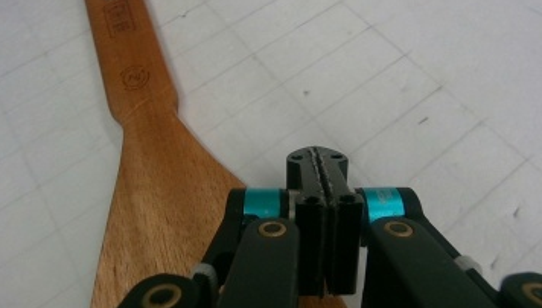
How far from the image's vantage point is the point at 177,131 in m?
0.125

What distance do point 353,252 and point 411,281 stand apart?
0.067ft

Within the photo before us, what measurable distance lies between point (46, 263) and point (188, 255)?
0.172 ft

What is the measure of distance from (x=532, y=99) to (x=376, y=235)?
104 mm

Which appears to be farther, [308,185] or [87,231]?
[87,231]

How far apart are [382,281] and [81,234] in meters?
0.101

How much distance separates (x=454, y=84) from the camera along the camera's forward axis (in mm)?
127

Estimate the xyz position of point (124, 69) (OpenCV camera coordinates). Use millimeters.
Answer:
(-60, -35, 138)

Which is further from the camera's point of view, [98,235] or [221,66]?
[221,66]

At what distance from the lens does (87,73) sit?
0.466 ft

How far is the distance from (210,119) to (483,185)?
10.0 centimetres

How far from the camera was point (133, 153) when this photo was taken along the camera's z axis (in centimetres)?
12.2

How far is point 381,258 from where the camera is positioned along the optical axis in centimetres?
6.1

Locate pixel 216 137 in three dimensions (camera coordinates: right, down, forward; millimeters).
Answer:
(-20, -6, 125)

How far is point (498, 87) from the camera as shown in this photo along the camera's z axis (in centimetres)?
12.5

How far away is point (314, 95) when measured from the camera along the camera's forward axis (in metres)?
0.130

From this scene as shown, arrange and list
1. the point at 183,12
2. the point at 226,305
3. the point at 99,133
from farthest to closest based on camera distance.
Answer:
the point at 183,12, the point at 99,133, the point at 226,305

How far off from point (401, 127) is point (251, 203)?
7.2cm

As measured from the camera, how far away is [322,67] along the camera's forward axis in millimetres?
135

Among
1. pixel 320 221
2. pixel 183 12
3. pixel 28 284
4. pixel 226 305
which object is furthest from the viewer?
pixel 183 12

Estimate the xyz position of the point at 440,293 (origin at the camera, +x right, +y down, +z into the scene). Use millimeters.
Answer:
(26, 21, 49)

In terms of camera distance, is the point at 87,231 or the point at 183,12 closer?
the point at 87,231

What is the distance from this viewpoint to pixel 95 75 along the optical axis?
0.141 meters
